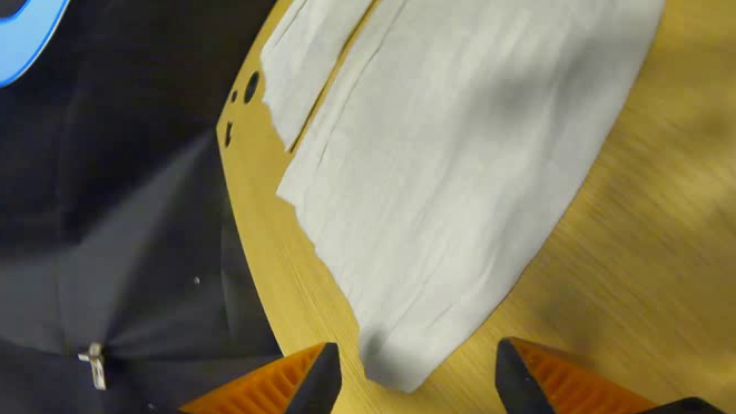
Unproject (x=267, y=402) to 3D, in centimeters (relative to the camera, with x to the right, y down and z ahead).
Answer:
(-3.6, 7.5, 10.1)

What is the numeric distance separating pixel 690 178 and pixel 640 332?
0.071 meters

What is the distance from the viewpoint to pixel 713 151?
0.273 ft

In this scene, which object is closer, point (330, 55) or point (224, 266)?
point (330, 55)

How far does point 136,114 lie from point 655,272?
0.649 meters

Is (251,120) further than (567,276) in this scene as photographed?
Yes

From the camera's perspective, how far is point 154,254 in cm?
56.0

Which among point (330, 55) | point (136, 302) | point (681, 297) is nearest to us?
point (681, 297)

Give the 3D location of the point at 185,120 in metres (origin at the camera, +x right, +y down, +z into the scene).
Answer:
(-0.331, -0.168, 0.561)

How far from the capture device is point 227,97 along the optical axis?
0.591m

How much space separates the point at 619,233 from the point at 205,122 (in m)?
0.658

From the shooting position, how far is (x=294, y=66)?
0.350 meters

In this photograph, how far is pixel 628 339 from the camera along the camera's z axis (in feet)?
0.339

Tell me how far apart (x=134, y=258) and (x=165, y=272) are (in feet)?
0.216

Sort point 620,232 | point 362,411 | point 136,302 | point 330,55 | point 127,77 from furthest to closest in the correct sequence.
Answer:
point 136,302 > point 127,77 > point 330,55 > point 362,411 > point 620,232

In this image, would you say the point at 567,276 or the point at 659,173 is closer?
the point at 659,173

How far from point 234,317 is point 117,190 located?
1.114 feet

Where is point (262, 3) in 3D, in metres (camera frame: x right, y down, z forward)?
(-0.186, -0.371, 0.478)

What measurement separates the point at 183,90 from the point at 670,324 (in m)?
0.658

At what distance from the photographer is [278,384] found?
0.374 feet

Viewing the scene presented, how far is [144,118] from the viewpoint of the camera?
1.617 ft

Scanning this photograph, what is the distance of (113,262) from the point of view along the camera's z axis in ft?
1.690

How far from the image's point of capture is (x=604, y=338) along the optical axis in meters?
0.112
